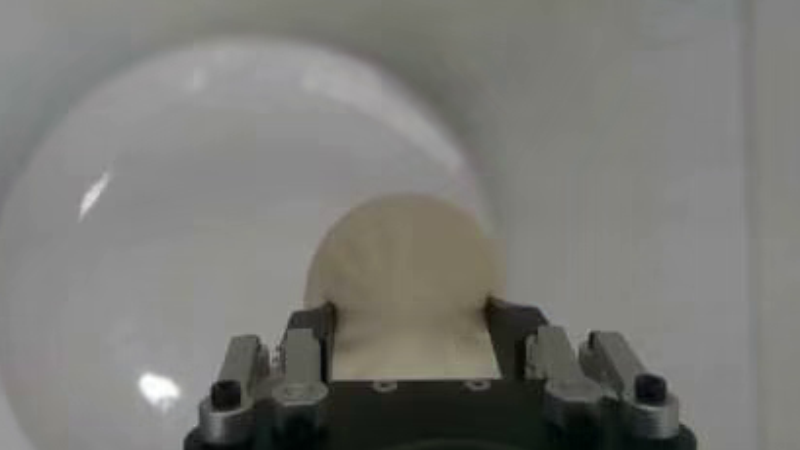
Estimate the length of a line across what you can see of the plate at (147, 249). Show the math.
Physical span ≈ 29.8 cm
Edge pixels: (20, 422), (366, 65)
Span in the image = √((366 − 20)² + (422 − 65)²) = 497 px
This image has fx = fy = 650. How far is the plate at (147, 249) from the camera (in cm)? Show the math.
Depth = focal length × physical span ÷ span in the image = 650 × 29.8 ÷ 497 = 39.0 cm
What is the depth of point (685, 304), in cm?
49.0
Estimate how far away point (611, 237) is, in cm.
47.9
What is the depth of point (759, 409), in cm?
49.9
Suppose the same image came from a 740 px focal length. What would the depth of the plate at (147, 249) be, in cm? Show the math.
Depth = focal length × physical span ÷ span in the image = 740 × 29.8 ÷ 497 = 44.4 cm
